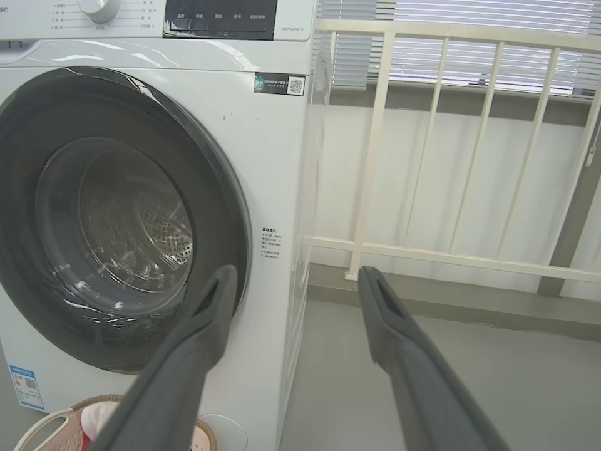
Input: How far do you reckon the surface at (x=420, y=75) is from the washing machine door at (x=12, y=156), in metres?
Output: 1.332 metres
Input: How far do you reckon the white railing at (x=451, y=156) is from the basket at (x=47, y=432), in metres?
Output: 1.594 metres
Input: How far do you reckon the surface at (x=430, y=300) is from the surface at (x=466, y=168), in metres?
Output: 0.609 metres
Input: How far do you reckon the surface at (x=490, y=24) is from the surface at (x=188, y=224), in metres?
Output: 1.374 metres
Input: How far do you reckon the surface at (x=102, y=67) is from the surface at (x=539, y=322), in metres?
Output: 1.642 metres
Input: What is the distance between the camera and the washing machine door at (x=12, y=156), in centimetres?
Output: 47.9 centimetres
